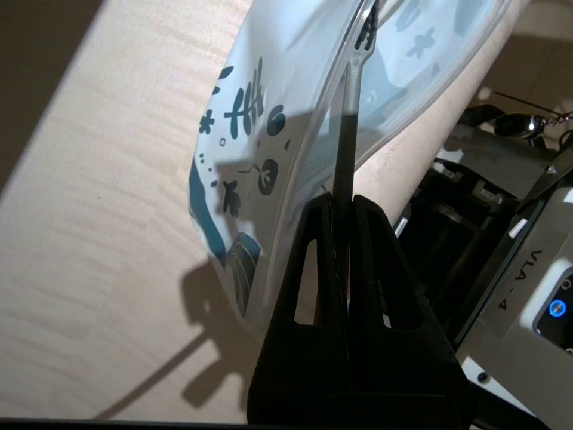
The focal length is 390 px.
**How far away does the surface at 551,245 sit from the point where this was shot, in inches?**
12.1 inches

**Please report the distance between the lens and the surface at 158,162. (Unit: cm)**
22.3 centimeters

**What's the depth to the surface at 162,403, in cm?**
23.6 centimeters

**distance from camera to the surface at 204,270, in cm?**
22.9 centimeters

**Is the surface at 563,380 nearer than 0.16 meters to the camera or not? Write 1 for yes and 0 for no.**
0

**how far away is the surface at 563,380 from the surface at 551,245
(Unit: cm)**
11.7 centimeters

